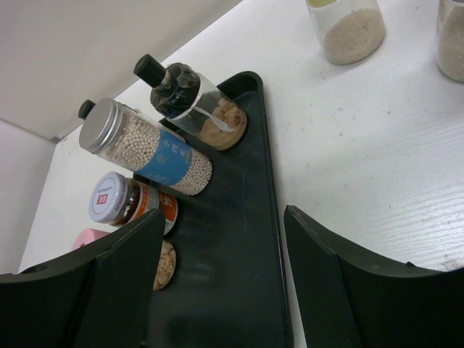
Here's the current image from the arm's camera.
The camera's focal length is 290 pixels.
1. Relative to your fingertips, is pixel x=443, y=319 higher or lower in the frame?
lower
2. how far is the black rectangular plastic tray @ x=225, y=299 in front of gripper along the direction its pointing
11mm
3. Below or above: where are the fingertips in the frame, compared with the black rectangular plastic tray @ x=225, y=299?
above
